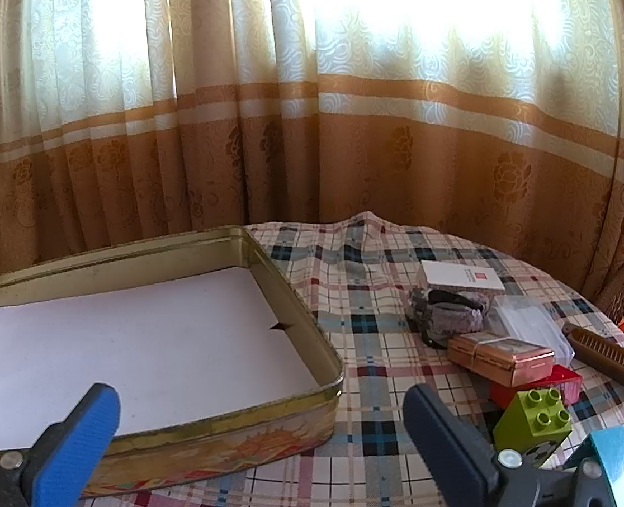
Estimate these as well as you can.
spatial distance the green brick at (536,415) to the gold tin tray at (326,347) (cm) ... 12.6
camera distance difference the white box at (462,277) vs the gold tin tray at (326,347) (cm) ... 11.1
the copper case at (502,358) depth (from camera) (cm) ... 17.5
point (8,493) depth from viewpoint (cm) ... 3.6
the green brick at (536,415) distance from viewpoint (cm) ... 14.0
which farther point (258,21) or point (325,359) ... point (258,21)
